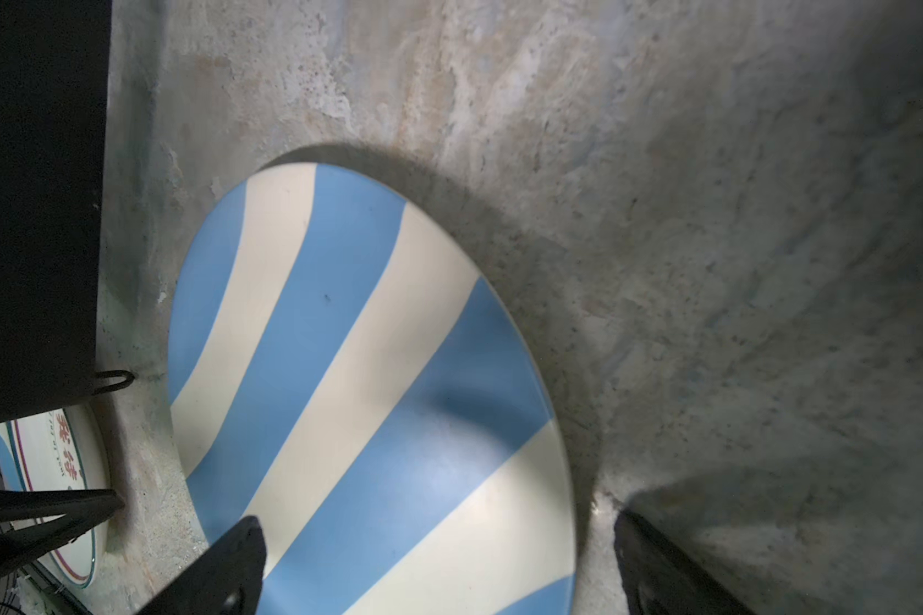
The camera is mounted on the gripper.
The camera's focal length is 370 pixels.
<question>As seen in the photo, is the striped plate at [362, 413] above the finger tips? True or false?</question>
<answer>true</answer>
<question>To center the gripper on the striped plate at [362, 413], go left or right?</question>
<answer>left</answer>
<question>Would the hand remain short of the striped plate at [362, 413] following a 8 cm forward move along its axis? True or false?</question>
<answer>false</answer>
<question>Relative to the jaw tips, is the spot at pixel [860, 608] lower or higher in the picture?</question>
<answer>lower</answer>
